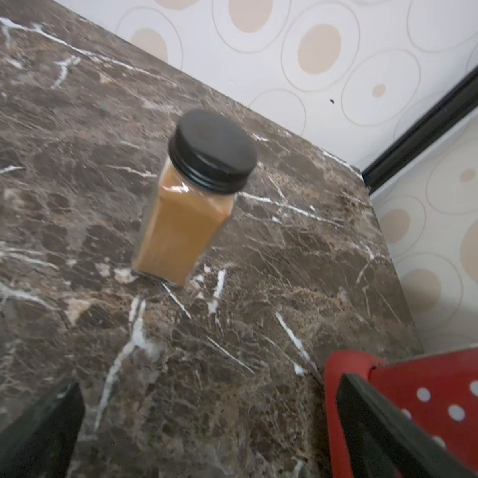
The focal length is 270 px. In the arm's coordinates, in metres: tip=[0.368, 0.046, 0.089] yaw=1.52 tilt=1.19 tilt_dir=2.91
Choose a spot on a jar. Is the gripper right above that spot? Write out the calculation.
Jar: pixel (209, 165)
Where the gripper would land: (154, 420)
Gap right in the picture ~ -0.016 m (measured parallel to the ground, though from here the point appears right of the landing spot)
Gap up in the picture ~ 0.074 m
Picture right, in the arm's axes = (cos(yaw), sin(yaw)) = (cos(1.52), sin(1.52)) = (0.051, 0.999)
Picture up, in the arm's axes = (-sin(yaw), cos(yaw)) = (-0.999, 0.051)
Move = gap right * picture right + gap up * picture up = -0.016 * (0.051, 0.999) + 0.074 * (-0.999, 0.051) = (-0.075, -0.012) m
New position = tip + move = (0.368, 0.046) + (-0.075, -0.012) = (0.293, 0.034) m
Distance to move = sqrt((-0.075)**2 + (-0.012)**2) = 0.076 m
Lined up (within 0.02 m)? 0.076 >= 0.02, so no
